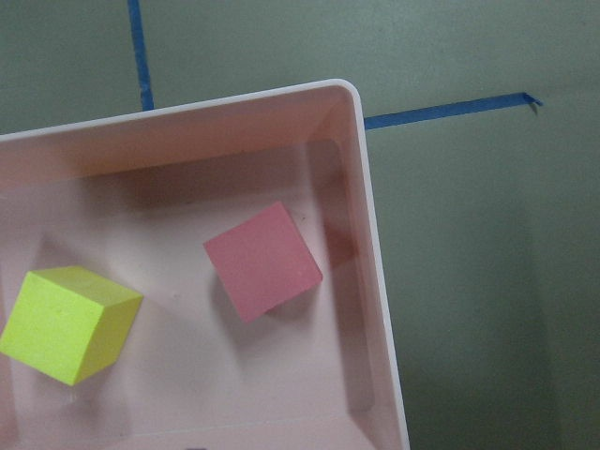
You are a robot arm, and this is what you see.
Operator: How far does the spot at (566, 427) lie from the point of view of this shot in centimeters?
Robot: About 33.5 cm.
Operator: Work out how far the spot at (97, 249) is from the camera's viewpoint. Answer in centimeters.
Robot: About 36.6 cm.
Operator: Range to the spot at (120, 416) in centimeters?
Robot: About 35.9 cm.
Operator: What distance is the spot at (426, 197) from the camera at in centimeters?
Robot: About 35.0 cm.
Operator: Depth estimate for the spot at (61, 169), please. Answer in centimeters.
Robot: About 34.3 cm.
Operator: depth of the spot at (92, 390)
Answer in centimeters.
Robot: About 36.2 cm.
Operator: If I'm looking through this camera, how far away is the spot at (41, 71) in centimeters?
Robot: About 37.8 cm.
